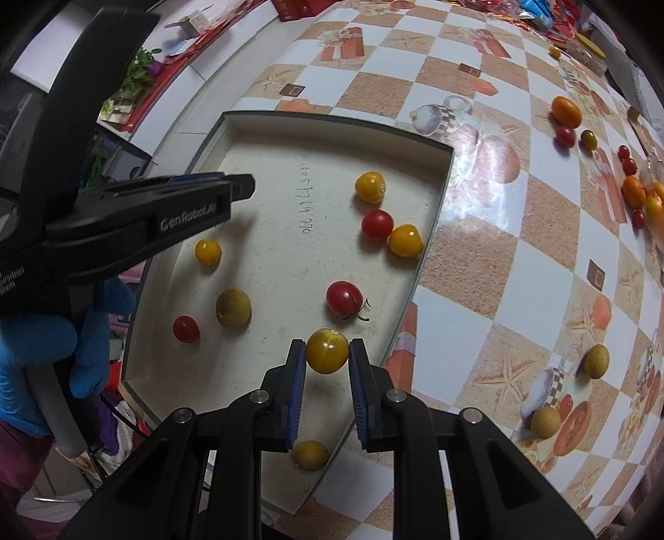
1. Point (301, 86) — depth? Answer in mm. Return JSON.
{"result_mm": 217}
2. Under 98 millimeters from the camera, point (526, 262)? Return JSON.
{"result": false}
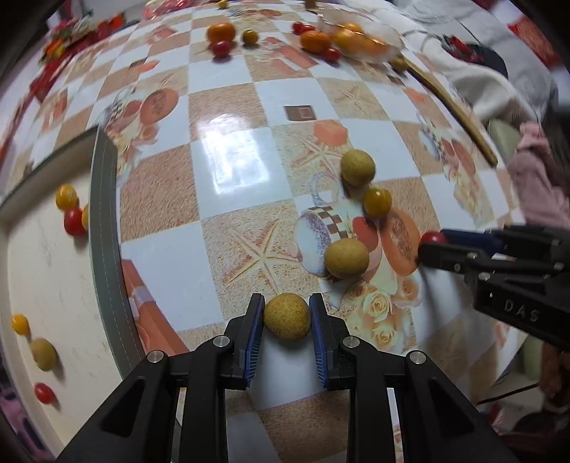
3. Point (260, 150) — depth? Answer in mm. Return JSON.
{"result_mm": 151}
4. Under 30 millimeters from the camera, point (201, 357)? Return JSON.
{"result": false}
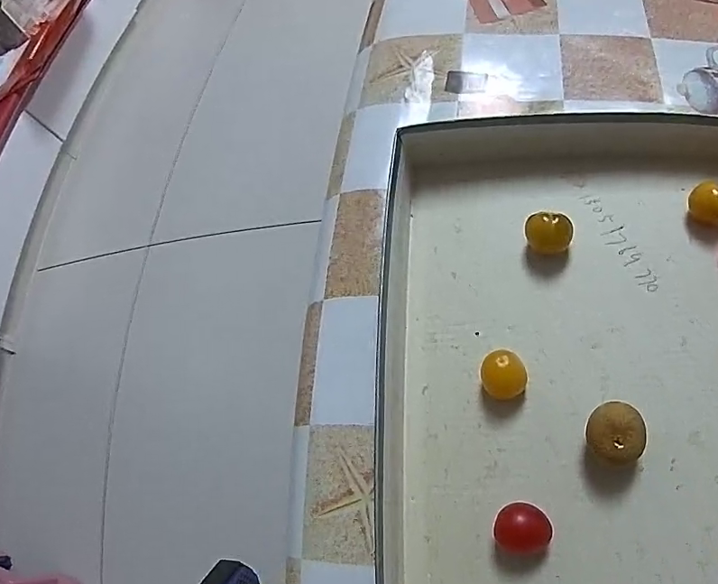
5. Point (136, 219) — depth? Answer in mm. Return JSON.
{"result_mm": 1228}
6. Under 97 millimeters from the camera, point (605, 366)? Return JSON.
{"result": false}
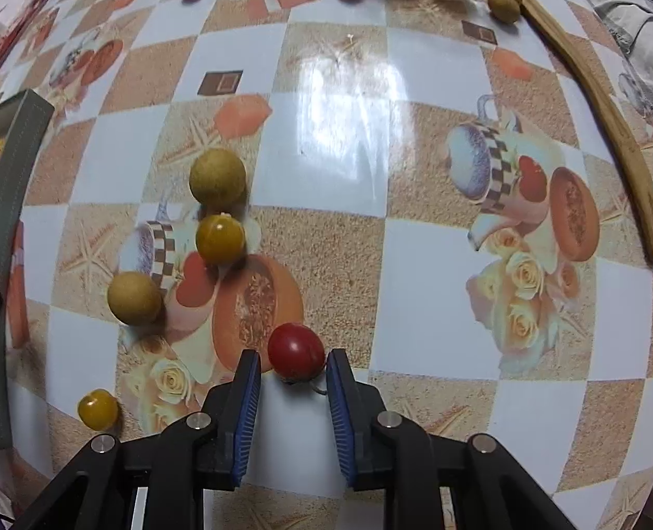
7. Point (151, 322) — depth? Answer in mm. Return JSON.
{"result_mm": 138}
8. Under 100 millimeters from the camera, point (506, 100)? Return JSON.
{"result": false}
